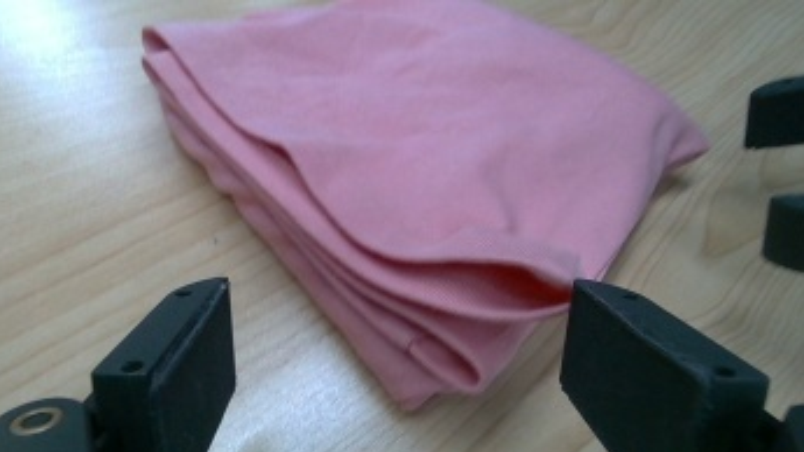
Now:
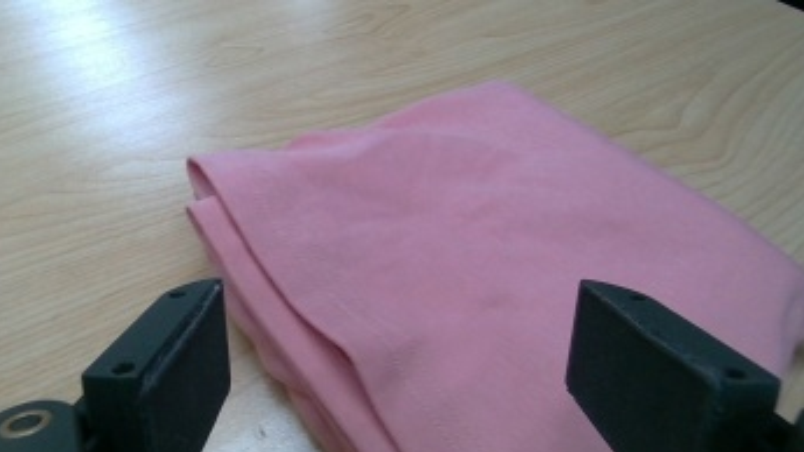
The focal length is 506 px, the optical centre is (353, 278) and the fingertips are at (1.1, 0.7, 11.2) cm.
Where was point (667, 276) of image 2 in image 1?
[559, 105]
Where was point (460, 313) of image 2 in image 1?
[385, 135]
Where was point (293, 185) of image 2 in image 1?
[238, 44]
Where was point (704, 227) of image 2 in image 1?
[593, 70]
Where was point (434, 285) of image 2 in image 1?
[364, 118]
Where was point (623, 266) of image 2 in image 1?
[524, 102]
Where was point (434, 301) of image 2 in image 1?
[364, 129]
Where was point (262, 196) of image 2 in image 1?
[210, 51]
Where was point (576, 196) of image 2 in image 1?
[488, 54]
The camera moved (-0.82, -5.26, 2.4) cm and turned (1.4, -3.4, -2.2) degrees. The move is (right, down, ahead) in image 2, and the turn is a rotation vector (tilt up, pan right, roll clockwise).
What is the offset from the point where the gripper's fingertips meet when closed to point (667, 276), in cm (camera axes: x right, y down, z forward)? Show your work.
Same point in image 1: (559, 105)
Lens distortion: small
Corrected for the turn = (559, 105) rotated by (-1.4, 3.4, 2.2) degrees = (600, 123)
Shift in y = 123 - 276 = -153 px
Pixels from centre = 123 - 278 = -155 px
Depth = (focal length · move down - pixels from centre · move ahead) / shift = (506 · (-5.26) - (-155) · 2.4) / (-153) = (-2661.56 - (-372)) / (-153) = -2289.56 / (-153) = 15.0 cm
Right of the camera = (x - centre x) · depth / focal length = (667 - 353) · 15.0 / 506 = 9.3 cm
Down from the camera = (y - centre y) · depth / focal length = (276 - 278) · 15.0 / 506 = -0.1 cm
Offset = (right, down, depth) - fingertips = (9.3, -0.1, 15.0) - (1.1, 0.7, 11.2) = (8.2, -0.8, 3.8) cm
Between the fingers? no
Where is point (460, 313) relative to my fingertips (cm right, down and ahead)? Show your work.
Same point in image 1: (385, 135)
Lens distortion: small
Corrected for the turn = (385, 135) rotated by (-1.4, 3.4, 2.2) degrees = (420, 149)
Shift in y = 149 - 313 = -164 px
Pixels from centre = 149 - 278 = -129 px
Depth = (focal length · move down - pixels from centre · move ahead) / shift = (506 · (-5.26) - (-129) · 2.4) / (-164) = (-2661.56 - (-309.6)) / (-164) = -2351.96 / (-164) = 14.3 cm
Right of the camera = (x - centre x) · depth / focal length = (460 - 353) · 14.3 / 506 = 3.0 cm
Down from the camera = (y - centre y) · depth / focal length = (313 - 278) · 14.3 / 506 = 1.0 cm
Offset = (right, down, depth) - fingertips = (3.0, 1.0, 14.3) - (1.1, 0.7, 11.2) = (1.9, 0.3, 3.1) cm
Between the fingers? no
